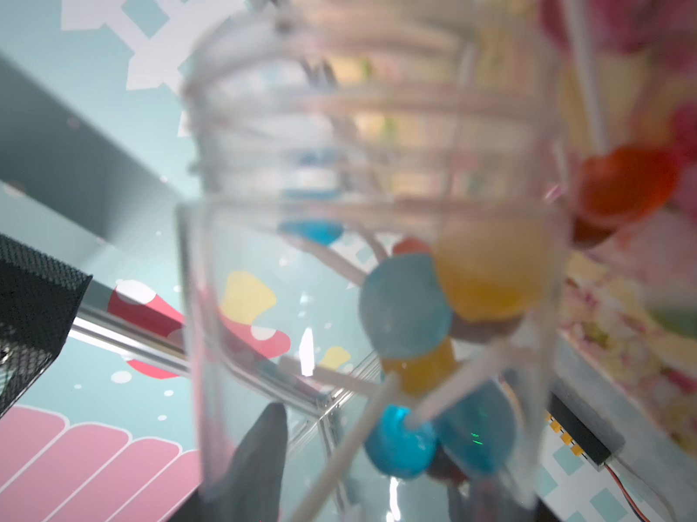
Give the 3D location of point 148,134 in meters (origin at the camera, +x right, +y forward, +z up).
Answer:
(-0.237, 0.357, 0.143)

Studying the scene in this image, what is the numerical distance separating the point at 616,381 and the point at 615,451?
0.866 feet

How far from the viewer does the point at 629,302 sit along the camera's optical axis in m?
0.088

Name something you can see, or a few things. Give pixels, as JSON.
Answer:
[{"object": "clear jar", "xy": [370, 272]}]

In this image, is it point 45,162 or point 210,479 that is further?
point 45,162

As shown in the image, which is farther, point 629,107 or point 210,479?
point 210,479

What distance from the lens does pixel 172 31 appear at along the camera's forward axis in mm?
316

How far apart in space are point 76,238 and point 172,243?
10.5cm

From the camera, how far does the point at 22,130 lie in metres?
0.323

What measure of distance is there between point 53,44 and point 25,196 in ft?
0.537

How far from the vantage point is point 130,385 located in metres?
0.536

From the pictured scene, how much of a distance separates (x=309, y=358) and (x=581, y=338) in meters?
0.109

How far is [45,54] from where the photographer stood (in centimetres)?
29.8

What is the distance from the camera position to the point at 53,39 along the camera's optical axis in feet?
0.967

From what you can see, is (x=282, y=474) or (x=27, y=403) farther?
(x=27, y=403)

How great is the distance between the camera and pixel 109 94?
0.327 m

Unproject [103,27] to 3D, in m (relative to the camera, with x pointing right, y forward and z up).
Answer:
(-0.245, 0.300, 0.220)

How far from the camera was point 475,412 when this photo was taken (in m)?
0.108
